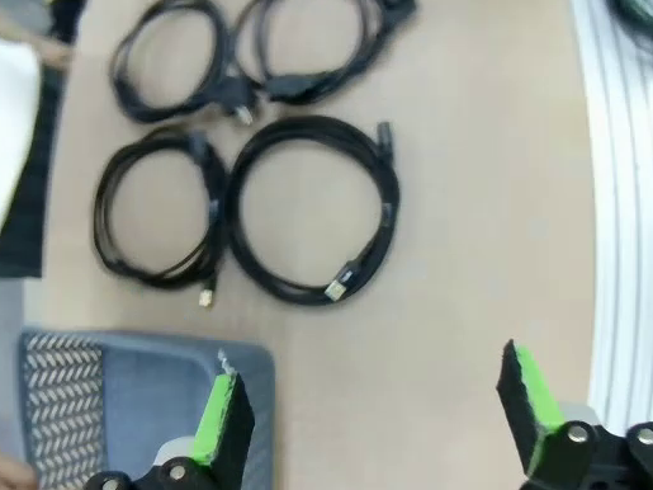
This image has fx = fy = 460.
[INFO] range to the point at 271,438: 15.6 inches.
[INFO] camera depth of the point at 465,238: 14.8 inches.
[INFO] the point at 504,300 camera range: 14.3 inches.
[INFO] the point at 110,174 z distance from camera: 18.4 inches.
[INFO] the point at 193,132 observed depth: 16.5 inches.
